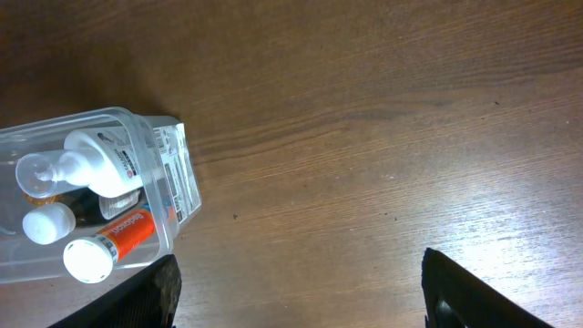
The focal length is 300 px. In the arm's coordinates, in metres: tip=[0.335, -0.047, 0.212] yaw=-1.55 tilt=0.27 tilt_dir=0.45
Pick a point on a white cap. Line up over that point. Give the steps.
White cap: pixel (49, 221)
Where the gripper would land: (313, 157)
Gap right in the picture: about -0.203 m
Gap up in the picture: about -0.039 m
Picture right, in the arm's axes = (cos(yaw), sin(yaw)) = (cos(-1.55), sin(-1.55)) = (0.021, -1.000)
Picture up, in the arm's axes = (-sin(yaw), cos(yaw)) = (1.000, 0.021)
Move = gap right * picture right + gap up * picture up = -0.203 * (0.021, -1.000) + (-0.039) * (1.000, 0.021) = (-0.043, 0.202) m
Target = tip + move = (0.335, -0.047) + (-0.043, 0.202) = (0.292, 0.155) m
Distance to move = sqrt((-0.043)^2 + 0.202^2) = 0.207 m
Lined up to begin with (within 0.02 m)? 0.207 >= 0.02, so no
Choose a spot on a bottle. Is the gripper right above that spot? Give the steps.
Bottle: pixel (94, 164)
Where the gripper would land: (313, 157)
Gap right in the picture: about -0.163 m
Gap up in the picture: about 0.008 m (measured in the arm's xy plane; from this camera angle, the point appears below the landing spot)
Picture right, in the arm's axes = (cos(yaw), sin(yaw)) = (cos(-1.55), sin(-1.55)) = (0.021, -1.000)
Picture up, in the arm's axes = (-sin(yaw), cos(yaw)) = (1.000, 0.021)
Move = gap right * picture right + gap up * picture up = -0.163 * (0.021, -1.000) + 0.008 * (1.000, 0.021) = (0.005, 0.163) m
Target = tip + move = (0.335, -0.047) + (0.005, 0.163) = (0.340, 0.116) m
Distance to move = sqrt(0.005^2 + 0.163^2) = 0.163 m
Lined up (within 0.02 m)? 0.163 >= 0.02, so no
